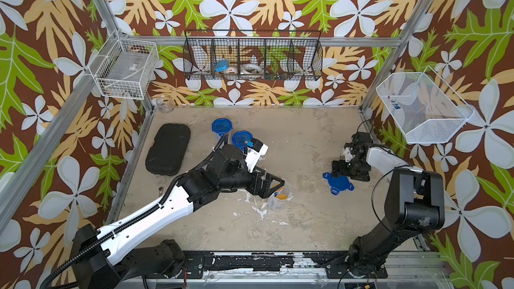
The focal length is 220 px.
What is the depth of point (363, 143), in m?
0.723
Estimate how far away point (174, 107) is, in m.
1.242
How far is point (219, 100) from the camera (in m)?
1.246
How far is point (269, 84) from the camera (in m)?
1.164
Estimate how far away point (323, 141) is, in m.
1.091
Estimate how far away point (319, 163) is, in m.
1.014
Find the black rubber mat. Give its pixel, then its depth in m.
(165, 155), 0.964 m
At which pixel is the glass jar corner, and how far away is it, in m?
(166, 104), 1.243 m
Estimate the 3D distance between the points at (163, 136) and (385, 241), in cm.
89.8
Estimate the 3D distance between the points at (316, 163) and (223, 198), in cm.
43.9
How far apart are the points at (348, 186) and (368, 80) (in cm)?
55.9
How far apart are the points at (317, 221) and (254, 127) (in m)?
0.519
